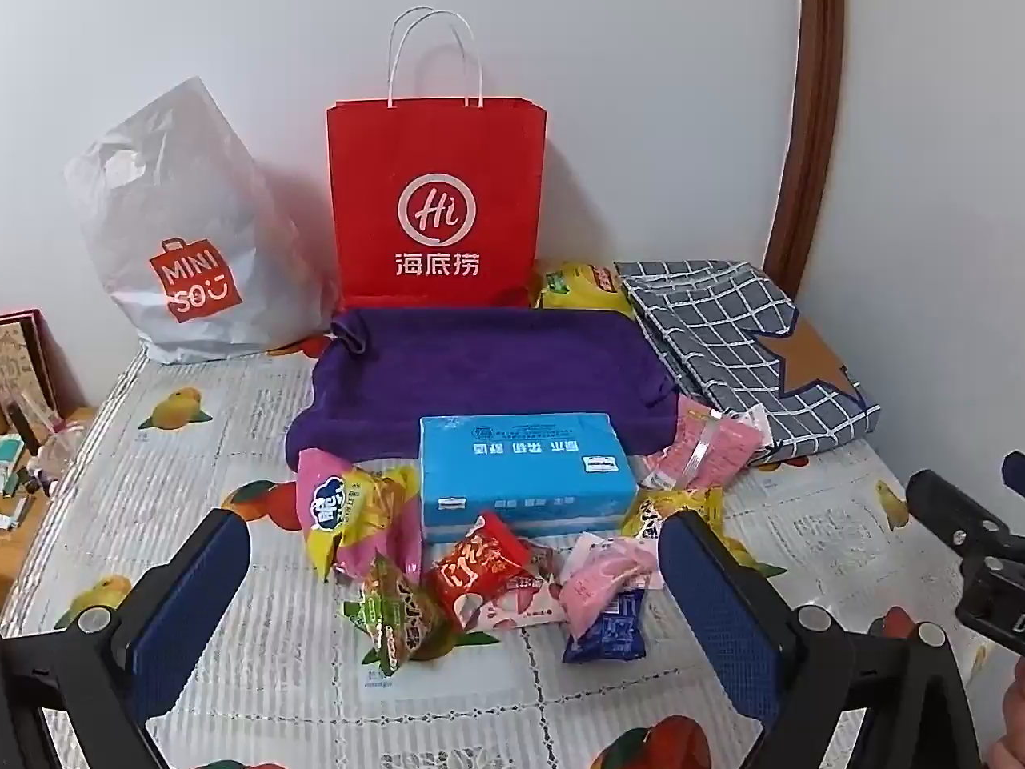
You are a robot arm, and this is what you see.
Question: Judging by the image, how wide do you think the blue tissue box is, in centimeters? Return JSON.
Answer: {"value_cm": 9.3}

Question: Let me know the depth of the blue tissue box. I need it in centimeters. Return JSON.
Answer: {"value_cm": 33.7}

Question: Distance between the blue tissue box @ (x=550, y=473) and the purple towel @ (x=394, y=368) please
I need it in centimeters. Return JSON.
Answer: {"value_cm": 24.5}

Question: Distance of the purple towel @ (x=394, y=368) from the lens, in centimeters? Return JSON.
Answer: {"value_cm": 52.9}

